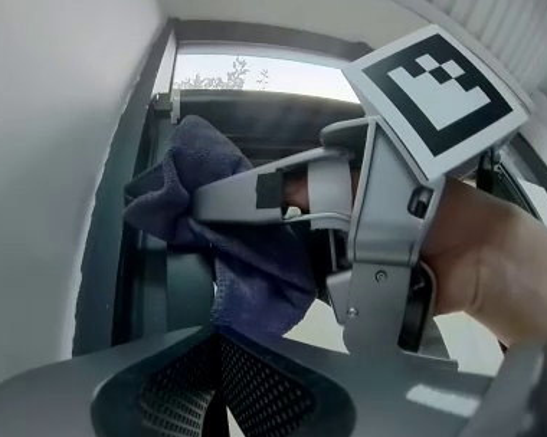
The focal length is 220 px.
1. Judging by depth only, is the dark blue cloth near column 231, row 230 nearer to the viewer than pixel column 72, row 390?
No.
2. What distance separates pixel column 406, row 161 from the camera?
Around 3.4 inches.
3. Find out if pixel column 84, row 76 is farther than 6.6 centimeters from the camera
Yes.
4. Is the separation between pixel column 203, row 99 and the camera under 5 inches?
No.
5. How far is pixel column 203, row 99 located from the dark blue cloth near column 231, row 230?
They're about 7.3 inches apart.
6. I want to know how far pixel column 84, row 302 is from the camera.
I'd estimate 3.7 inches.
